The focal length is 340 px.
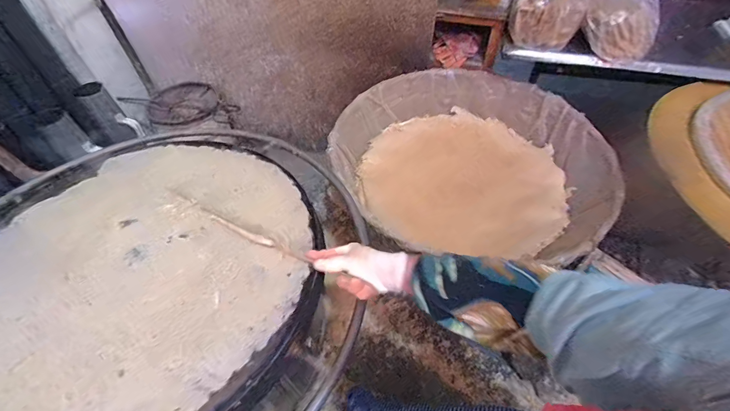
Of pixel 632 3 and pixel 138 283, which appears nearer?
pixel 138 283

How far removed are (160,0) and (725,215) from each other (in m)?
1.684

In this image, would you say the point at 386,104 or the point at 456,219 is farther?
the point at 386,104

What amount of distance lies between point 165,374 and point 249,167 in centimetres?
43.4

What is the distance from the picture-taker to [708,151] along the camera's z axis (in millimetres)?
727

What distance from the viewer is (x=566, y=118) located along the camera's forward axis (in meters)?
1.041

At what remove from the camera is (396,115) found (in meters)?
1.218

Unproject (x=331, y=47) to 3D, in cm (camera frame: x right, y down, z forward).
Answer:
(-12.4, -58.3, 125.5)

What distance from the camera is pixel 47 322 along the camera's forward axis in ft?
1.747

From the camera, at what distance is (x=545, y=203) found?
0.963 metres

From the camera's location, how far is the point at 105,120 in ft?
3.791

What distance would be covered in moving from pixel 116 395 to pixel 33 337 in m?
0.176

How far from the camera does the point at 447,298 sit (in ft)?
1.498

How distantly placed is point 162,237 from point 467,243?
0.803 meters

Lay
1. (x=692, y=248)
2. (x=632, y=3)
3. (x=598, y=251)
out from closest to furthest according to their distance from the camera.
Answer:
1. (x=598, y=251)
2. (x=632, y=3)
3. (x=692, y=248)

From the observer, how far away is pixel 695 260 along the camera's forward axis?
1.128 m

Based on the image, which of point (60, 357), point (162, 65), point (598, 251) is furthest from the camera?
point (162, 65)

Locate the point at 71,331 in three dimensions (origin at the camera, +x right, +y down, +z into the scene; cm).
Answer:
(-45.3, 19.5, 52.4)

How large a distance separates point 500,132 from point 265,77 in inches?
36.67

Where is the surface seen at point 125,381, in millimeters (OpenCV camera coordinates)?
(-341, 251, 485)

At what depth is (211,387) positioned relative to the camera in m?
0.480

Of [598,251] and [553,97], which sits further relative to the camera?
[553,97]

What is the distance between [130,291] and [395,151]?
2.764ft
